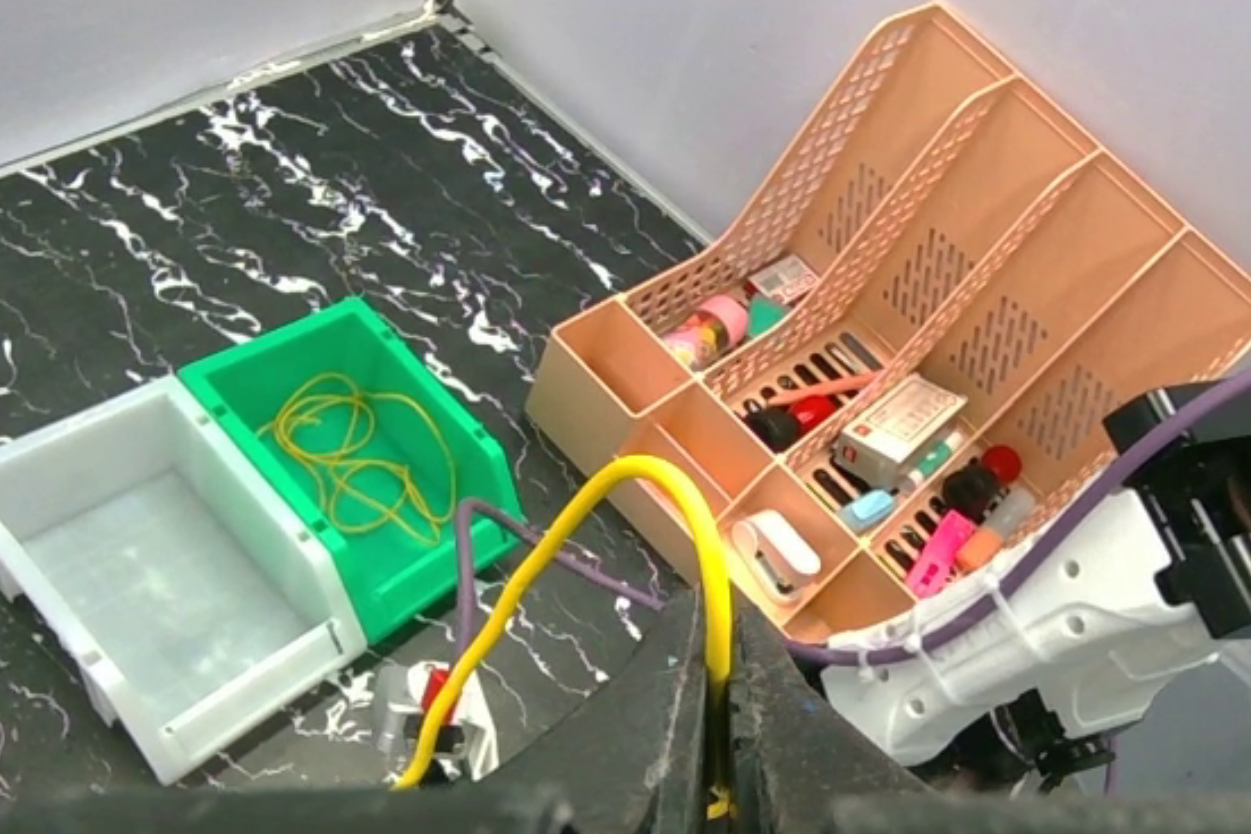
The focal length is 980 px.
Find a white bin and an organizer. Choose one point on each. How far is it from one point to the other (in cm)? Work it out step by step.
White bin: at (157, 551), depth ≈ 55.9 cm
Organizer: at (1025, 284), depth ≈ 75.9 cm
Difference in the image plane ≈ 59.1 cm
Depth difference = 75.9 - 55.9 = 20.0 cm
Total distance = √(difference in the image plane² + depth difference²) = √(59.1² + 20.0²) = 62.4 cm
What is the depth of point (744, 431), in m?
0.66
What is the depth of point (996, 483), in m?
0.82
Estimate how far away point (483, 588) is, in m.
0.63
